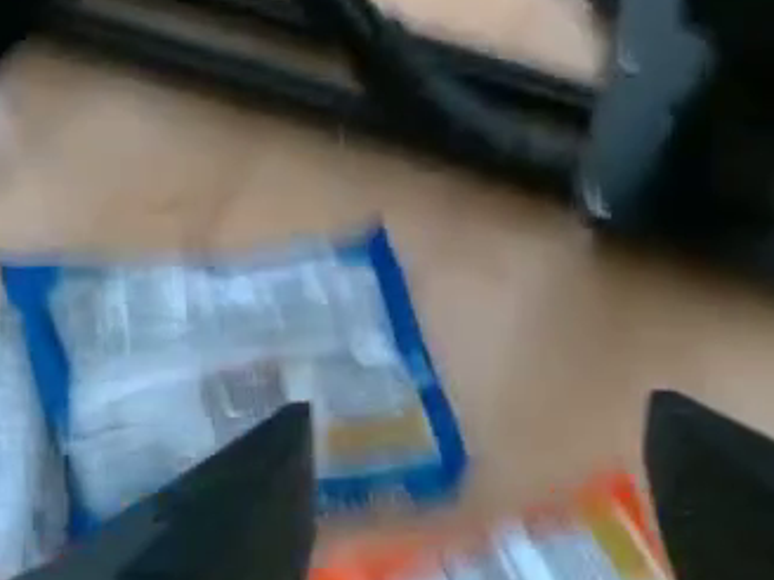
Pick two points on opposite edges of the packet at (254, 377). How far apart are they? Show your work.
Actual size ≈ 13.2 cm
Edge pixels: (41, 396), (429, 363)
Size in the image = √((429 − 41)² + (396 − 363)²) = 389 px
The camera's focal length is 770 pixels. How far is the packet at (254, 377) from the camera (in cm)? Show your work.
Distance from the camera = focal length × actual size ÷ size in the image = 770 × 13.2 ÷ 389 = 26.1 cm
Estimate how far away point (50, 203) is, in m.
0.327
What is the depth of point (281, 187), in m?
0.346
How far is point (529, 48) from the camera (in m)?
0.414
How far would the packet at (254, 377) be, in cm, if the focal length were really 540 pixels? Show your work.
Distance from the camera = focal length × actual size ÷ size in the image = 540 × 13.2 ÷ 389 = 18.3 cm
